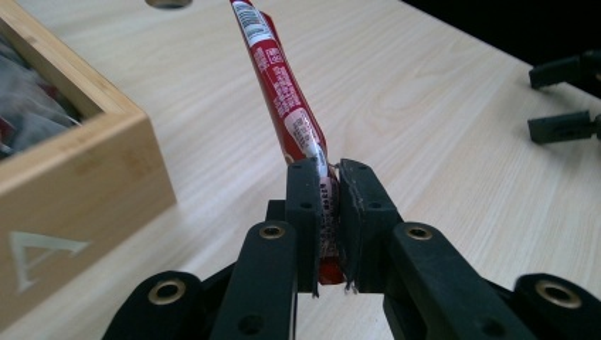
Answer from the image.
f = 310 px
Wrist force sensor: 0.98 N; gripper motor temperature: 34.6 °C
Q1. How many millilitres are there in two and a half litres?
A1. There are 2,500 millilitres in two and a half litres.

Q2. Is point (289, 262) more in the foreground than the red stick packet seen at (282, 92)? True or false?
A2. True.

Q3. Estimate how far from the lens point (264, 322) is. No need to be exact.
A3. ~0.05 metres.

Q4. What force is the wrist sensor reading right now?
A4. The wrist force sensor reads 0.98 N.

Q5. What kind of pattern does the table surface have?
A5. It has a pale wood-grain pattern with fine streaks.

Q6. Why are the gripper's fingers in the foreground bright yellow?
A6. They aren't yellow; the gripper's fingers are black.

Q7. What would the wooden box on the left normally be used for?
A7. Holding or storing small items

Q8. Could you figure out which of point (184, 70) and point (271, 264) is farther away?
A8. Point (184, 70).

Q9. Please tell me the depth of point (23, 298) as seen from the camera. No need to be exact.
A9. ~0.14 metres.

